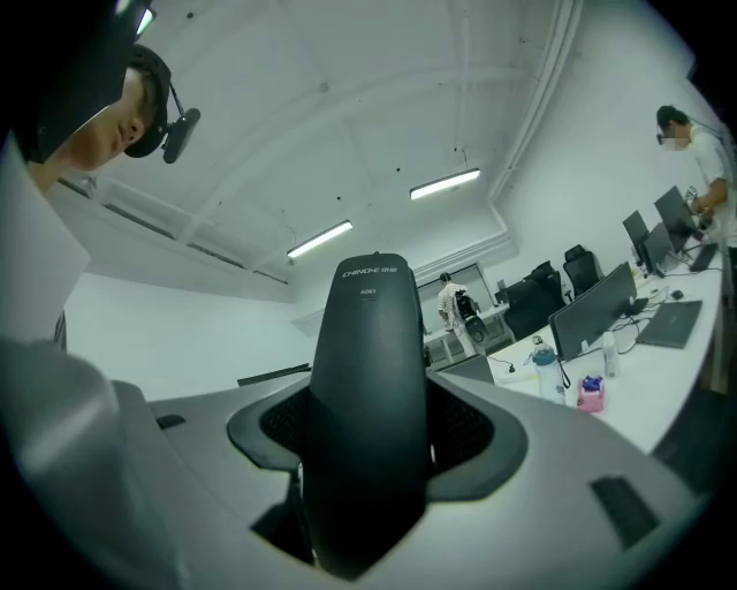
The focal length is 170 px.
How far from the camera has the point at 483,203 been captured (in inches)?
136.52

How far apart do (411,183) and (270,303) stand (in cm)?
394.0

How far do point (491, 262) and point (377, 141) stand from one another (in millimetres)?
3468

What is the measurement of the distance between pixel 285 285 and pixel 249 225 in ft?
7.094

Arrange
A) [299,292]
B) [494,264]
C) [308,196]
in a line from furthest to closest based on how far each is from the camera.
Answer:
1. [299,292]
2. [494,264]
3. [308,196]

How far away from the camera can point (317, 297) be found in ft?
14.404

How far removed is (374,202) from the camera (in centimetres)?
298.4

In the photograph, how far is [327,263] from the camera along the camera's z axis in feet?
14.491

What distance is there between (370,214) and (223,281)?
319.3 centimetres

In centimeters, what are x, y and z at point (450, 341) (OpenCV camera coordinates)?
(177.5, 116.5, 363.4)

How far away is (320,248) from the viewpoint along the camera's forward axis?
4.033m

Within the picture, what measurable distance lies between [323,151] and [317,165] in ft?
0.746

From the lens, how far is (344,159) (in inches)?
84.59

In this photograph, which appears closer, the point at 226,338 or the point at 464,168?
the point at 226,338

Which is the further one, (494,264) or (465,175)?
(494,264)

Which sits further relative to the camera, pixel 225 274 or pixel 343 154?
pixel 225 274

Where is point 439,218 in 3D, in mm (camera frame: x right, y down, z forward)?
(1583, -1702, 3773)

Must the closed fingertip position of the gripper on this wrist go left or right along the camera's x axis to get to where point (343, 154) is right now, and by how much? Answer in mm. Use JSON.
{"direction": "left", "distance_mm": 399}

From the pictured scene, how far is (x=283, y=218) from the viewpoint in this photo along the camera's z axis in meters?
2.780

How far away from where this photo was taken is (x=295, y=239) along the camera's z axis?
3.357m

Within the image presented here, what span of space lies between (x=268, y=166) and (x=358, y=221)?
206.4 cm

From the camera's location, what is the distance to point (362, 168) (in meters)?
2.384

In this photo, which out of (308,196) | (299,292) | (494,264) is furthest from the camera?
(299,292)

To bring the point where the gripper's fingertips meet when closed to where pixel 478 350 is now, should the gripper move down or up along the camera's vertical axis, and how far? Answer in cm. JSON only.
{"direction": "down", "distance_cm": 93.1}

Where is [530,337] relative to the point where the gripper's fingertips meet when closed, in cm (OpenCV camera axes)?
(129.4, 32.9, 98.8)

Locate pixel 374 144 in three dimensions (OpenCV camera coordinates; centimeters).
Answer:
(3.5, -207.8, 203.9)

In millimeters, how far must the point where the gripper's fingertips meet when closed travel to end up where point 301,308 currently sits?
4783
